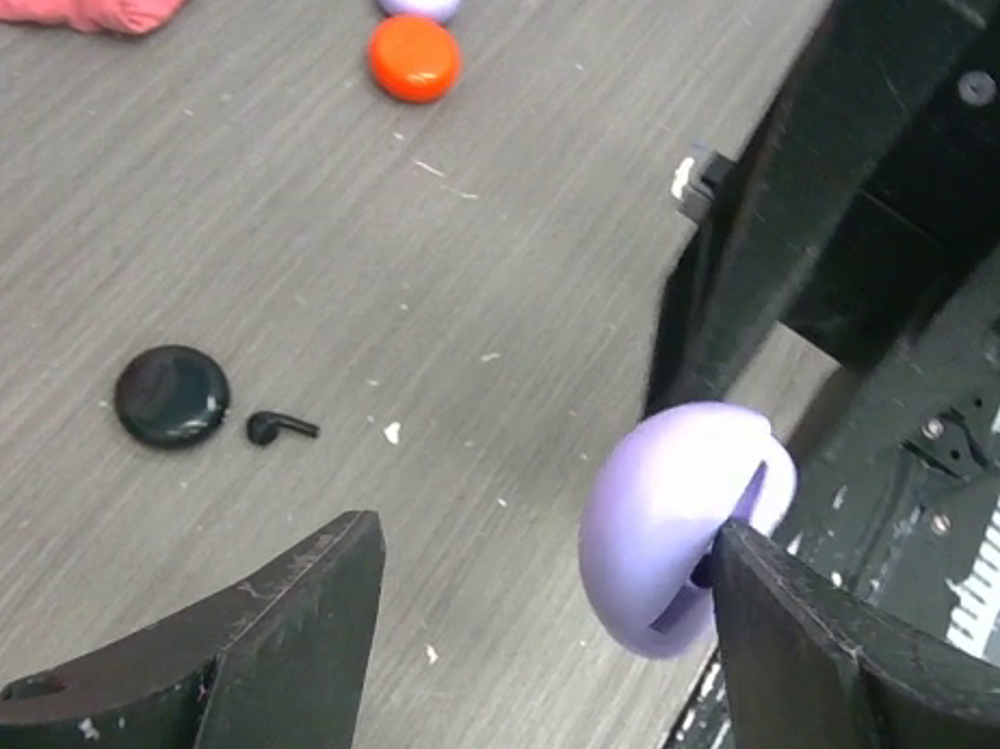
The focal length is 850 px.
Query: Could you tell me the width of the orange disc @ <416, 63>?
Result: 1.9 inches
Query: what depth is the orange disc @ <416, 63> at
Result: 18.0 inches
